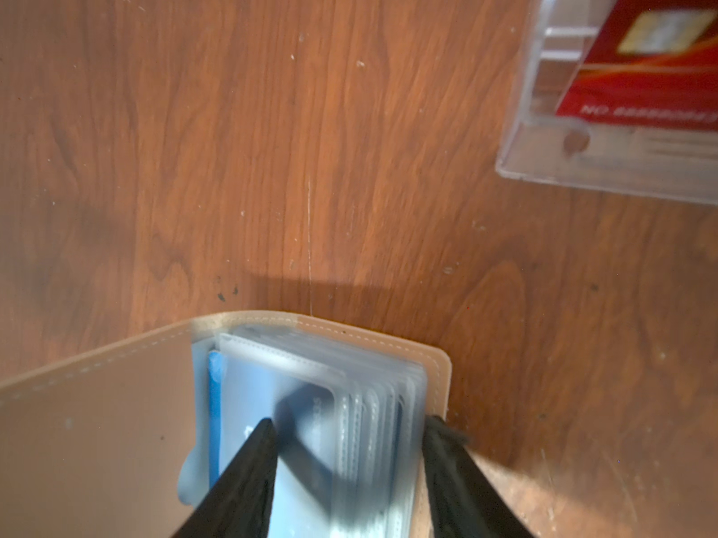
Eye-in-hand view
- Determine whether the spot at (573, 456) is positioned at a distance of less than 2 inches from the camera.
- no
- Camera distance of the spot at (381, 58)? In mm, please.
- ~101 millimetres
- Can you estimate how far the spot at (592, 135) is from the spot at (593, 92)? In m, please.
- ~0.015 metres
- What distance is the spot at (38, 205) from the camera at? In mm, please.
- ~170 millimetres
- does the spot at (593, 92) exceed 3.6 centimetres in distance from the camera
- yes
